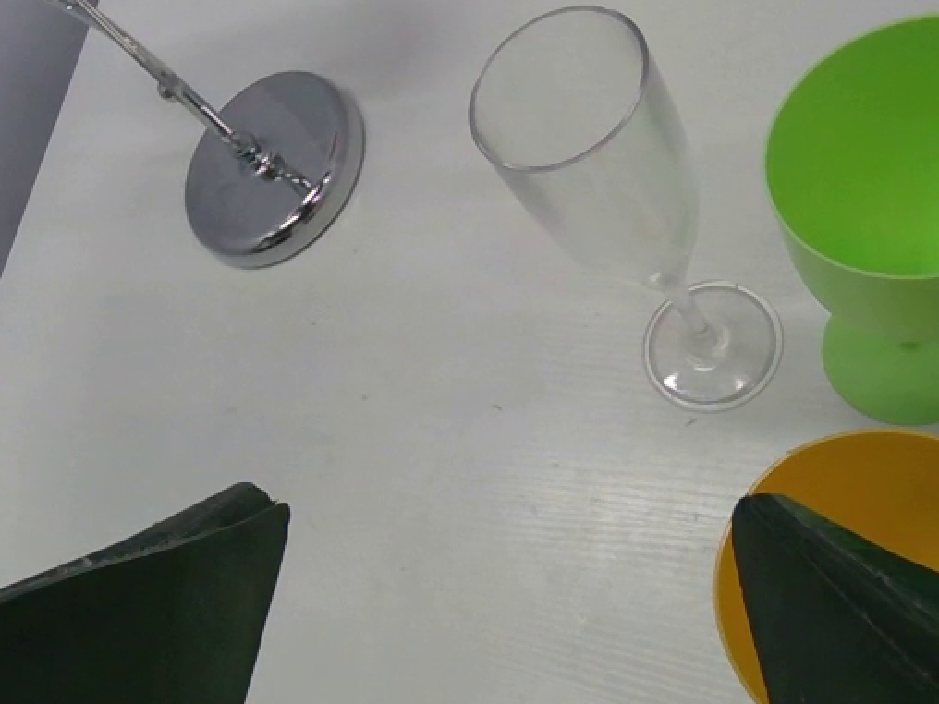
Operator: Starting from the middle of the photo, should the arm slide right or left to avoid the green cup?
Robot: left
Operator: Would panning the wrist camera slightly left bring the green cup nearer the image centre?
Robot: no
